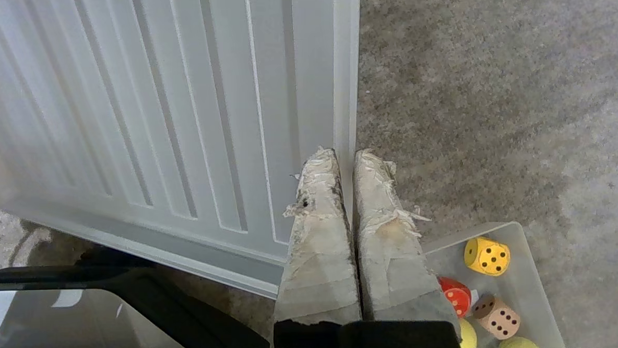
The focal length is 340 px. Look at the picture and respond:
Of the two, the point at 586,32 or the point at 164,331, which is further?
the point at 586,32

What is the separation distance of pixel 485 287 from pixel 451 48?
0.40 m

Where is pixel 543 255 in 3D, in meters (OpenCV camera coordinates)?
(0.391, 0.135, 0.547)

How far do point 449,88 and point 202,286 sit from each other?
537 millimetres

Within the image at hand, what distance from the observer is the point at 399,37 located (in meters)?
0.57

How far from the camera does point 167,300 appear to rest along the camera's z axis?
1.218ft

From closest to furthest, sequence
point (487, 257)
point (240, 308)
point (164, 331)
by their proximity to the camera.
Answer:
point (164, 331) < point (487, 257) < point (240, 308)

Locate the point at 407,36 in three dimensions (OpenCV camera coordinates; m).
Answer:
(0.165, -0.228, 0.565)

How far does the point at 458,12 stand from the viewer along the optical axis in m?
0.56

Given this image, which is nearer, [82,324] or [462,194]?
[82,324]

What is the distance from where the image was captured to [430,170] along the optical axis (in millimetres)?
559

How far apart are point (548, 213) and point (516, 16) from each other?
0.33 m

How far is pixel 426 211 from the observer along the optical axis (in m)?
0.56

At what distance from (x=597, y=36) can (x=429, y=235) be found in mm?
428

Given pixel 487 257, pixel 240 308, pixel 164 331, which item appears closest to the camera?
pixel 164 331

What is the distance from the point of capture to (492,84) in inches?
21.86

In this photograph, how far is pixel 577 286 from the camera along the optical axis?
544mm

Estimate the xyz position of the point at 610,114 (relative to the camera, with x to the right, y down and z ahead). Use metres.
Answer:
(0.498, -0.098, 0.544)

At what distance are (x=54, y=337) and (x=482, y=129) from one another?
2.070ft

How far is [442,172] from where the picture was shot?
1.831ft

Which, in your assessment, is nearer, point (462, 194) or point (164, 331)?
point (164, 331)

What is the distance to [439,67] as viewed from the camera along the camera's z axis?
0.56 m

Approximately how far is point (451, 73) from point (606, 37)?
259 millimetres
